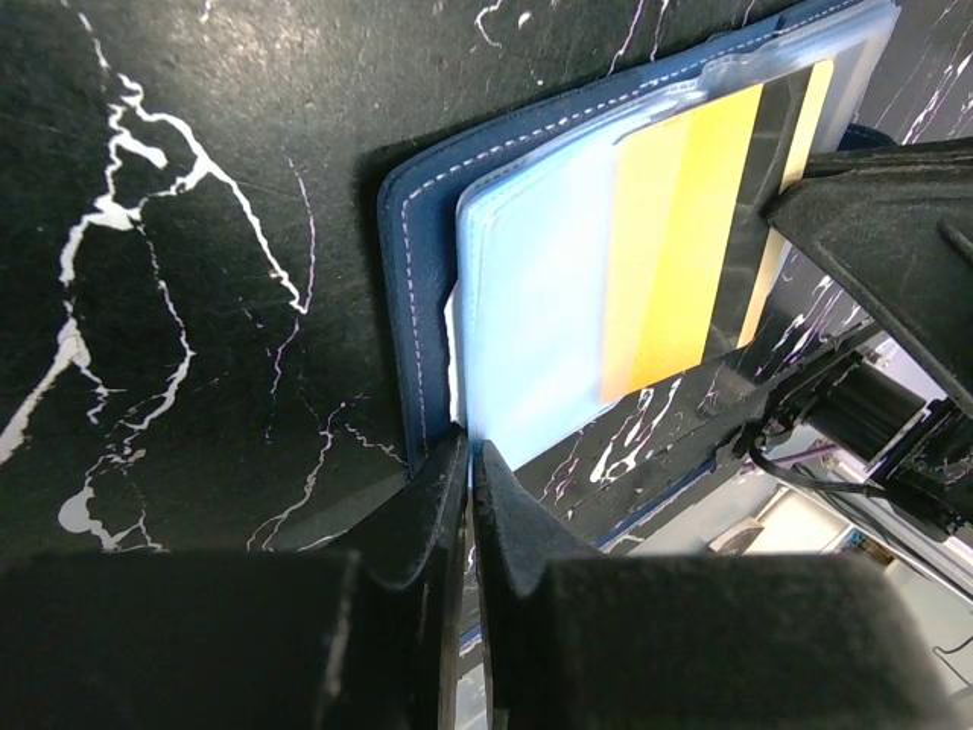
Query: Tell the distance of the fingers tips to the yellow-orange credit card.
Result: 7.2cm.
